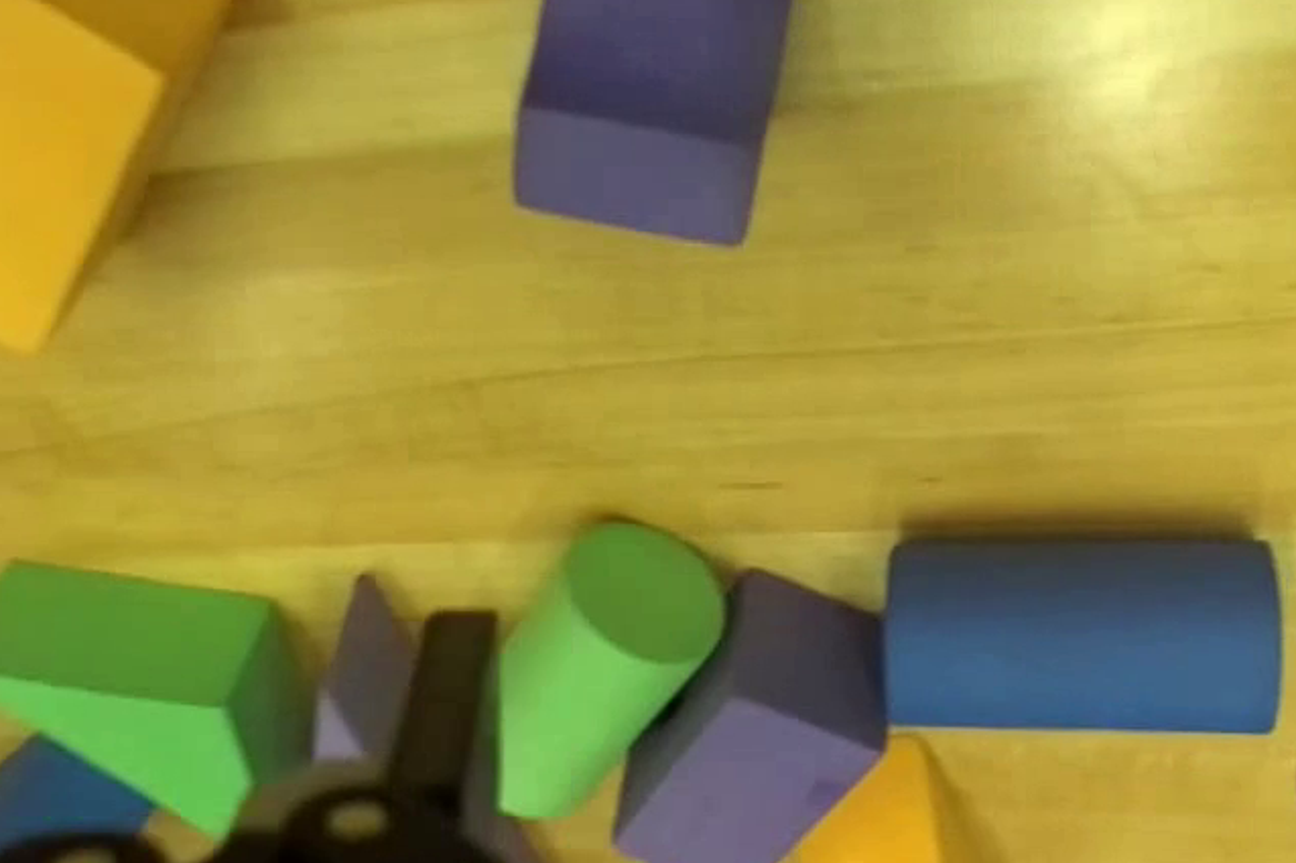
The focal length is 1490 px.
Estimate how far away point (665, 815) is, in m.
0.350
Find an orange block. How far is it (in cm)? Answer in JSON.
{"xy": [72, 3], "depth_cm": 22.8}
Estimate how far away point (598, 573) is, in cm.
32.5
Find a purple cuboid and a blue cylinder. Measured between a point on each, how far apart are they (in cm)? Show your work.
Purple cuboid: at (758, 754), depth ≈ 33.2 cm
Blue cylinder: at (1055, 632), depth ≈ 30.3 cm
Gap in the image plane ≈ 6.5 cm
Depth gap = 33.2 − 30.3 = 2.9 cm
Distance = √(gap in the image plane² + depth gap²) = √(6.5² + 2.9²) = 7.1 cm
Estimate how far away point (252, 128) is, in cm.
28.0
